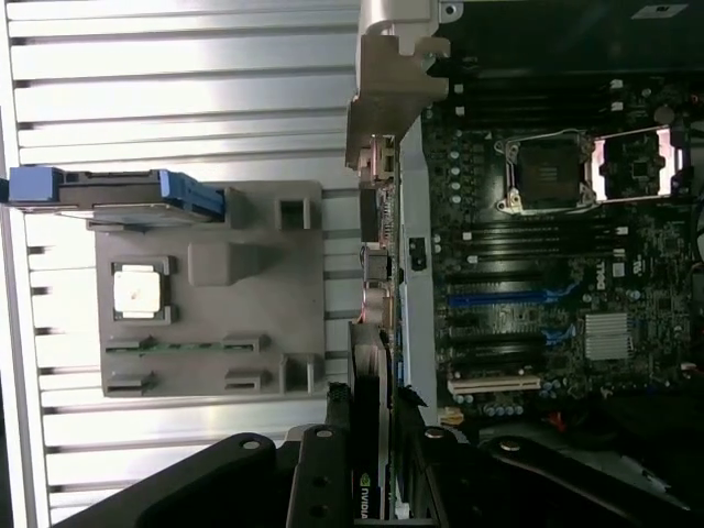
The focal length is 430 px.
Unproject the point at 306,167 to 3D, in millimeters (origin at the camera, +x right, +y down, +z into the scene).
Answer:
(-44, -100, 426)

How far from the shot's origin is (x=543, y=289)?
16.47 inches

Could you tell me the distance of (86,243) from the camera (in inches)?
16.67

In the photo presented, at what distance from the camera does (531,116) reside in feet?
1.343

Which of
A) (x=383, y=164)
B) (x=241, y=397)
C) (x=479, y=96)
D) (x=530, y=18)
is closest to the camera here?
(x=383, y=164)

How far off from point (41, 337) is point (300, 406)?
26.8 centimetres

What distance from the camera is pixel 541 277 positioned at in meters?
0.417

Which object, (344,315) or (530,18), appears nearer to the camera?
(530,18)

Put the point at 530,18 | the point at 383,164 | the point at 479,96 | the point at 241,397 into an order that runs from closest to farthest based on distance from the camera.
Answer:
the point at 383,164
the point at 530,18
the point at 479,96
the point at 241,397

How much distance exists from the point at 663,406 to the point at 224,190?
43.1 centimetres

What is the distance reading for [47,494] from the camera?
433mm

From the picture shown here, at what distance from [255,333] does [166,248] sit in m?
0.120

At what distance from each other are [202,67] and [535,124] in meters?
0.325

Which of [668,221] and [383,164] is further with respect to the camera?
[668,221]

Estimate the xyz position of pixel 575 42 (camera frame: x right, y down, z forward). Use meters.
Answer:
(0.178, -0.180, 0.339)

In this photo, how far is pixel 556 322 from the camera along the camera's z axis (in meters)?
0.422

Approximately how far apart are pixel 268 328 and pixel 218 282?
0.502 feet

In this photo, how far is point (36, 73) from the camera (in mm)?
417

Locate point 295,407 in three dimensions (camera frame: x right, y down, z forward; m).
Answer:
(-0.056, 0.140, 0.436)

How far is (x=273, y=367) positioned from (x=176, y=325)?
0.104m

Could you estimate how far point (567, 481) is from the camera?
84 mm

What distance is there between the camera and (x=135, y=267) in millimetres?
408
